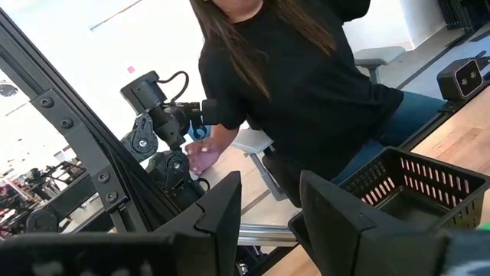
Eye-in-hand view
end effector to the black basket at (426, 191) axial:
13 centimeters
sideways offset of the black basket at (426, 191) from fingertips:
right: 18 centimeters
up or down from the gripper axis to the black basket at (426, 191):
down
